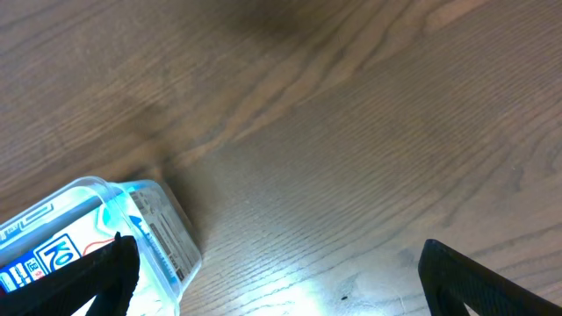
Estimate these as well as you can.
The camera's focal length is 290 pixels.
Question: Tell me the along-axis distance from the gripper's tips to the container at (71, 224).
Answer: 154 mm

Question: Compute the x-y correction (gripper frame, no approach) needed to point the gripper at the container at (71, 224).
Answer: 206 mm left, 106 mm down

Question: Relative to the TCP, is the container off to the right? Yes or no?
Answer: no

